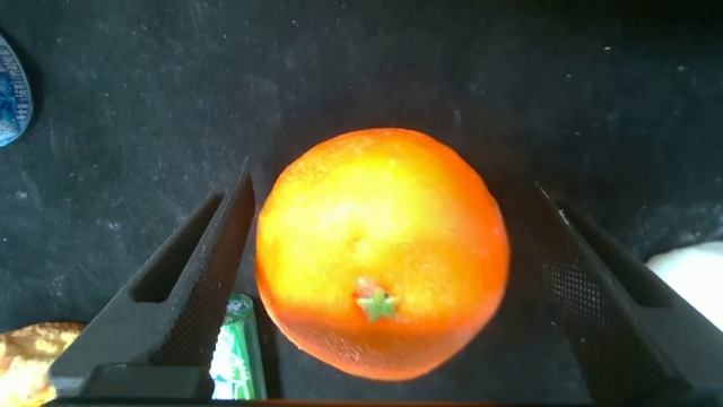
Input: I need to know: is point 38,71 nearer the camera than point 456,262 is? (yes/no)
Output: no
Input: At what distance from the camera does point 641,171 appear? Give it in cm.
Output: Roughly 12.1 cm from the viewpoint.
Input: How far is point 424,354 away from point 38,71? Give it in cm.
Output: Close to 15.7 cm.
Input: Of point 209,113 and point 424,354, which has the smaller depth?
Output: It's point 424,354.
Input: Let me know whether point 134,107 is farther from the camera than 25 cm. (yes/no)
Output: no
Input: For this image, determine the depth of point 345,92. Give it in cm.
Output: Approximately 12.0 cm.
